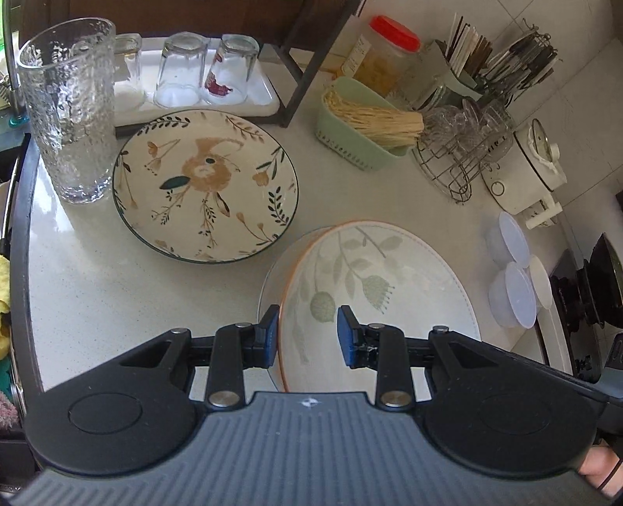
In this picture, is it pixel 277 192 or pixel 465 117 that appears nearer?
pixel 277 192

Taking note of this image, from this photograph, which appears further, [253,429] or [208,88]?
[208,88]

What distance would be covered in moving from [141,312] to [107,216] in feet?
0.32

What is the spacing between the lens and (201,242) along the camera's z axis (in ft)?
0.83

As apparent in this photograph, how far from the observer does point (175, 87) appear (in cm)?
29.3

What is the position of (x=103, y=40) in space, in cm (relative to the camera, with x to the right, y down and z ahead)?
(-13.7, -13.4, 11.7)

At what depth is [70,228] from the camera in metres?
0.20

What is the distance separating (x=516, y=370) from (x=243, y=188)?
284 mm

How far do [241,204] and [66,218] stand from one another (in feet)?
0.60

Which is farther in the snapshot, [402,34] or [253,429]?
[402,34]

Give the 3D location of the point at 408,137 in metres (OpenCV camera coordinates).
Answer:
(0.132, -0.147, 0.364)

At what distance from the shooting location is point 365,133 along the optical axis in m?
0.36

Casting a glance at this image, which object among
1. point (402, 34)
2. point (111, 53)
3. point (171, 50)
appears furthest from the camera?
point (402, 34)

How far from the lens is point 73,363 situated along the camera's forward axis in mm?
160

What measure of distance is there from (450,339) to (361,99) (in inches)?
16.05

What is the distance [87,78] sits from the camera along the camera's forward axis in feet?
0.40

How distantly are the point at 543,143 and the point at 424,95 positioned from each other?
0.30 meters

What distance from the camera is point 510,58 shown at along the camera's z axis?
19.26 inches

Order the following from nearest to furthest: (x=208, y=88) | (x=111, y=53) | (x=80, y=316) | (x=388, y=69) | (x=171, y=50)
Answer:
(x=111, y=53), (x=80, y=316), (x=171, y=50), (x=208, y=88), (x=388, y=69)

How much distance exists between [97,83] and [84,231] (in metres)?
0.14

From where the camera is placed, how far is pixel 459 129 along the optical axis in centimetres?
43.3

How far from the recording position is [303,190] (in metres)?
0.34

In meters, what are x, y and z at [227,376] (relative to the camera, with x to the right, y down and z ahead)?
(-0.022, 0.034, 0.068)
